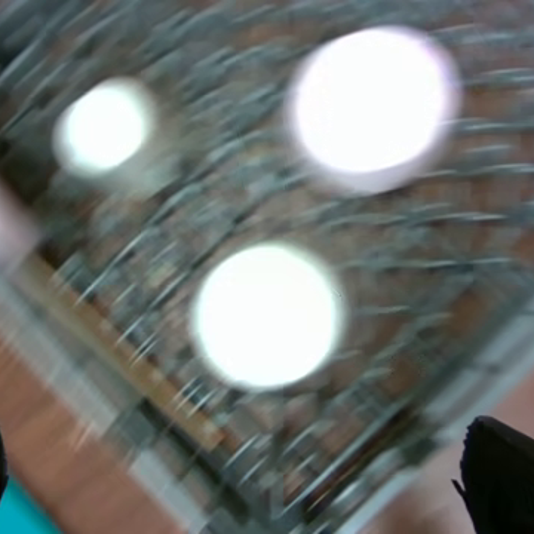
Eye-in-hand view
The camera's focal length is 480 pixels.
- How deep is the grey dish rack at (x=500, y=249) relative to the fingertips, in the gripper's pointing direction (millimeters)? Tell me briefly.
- Roughly 290 mm.
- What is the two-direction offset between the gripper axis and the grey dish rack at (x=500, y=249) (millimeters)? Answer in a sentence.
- It's 217 mm to the right and 79 mm down in the gripper's frame.
